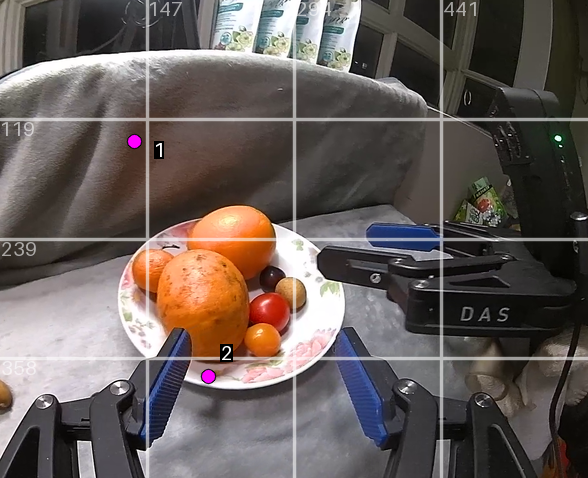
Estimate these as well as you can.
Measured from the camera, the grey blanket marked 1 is 7.6 inches away.
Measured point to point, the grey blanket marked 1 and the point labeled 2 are 7.4 inches apart.
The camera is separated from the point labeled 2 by 5.8 inches.
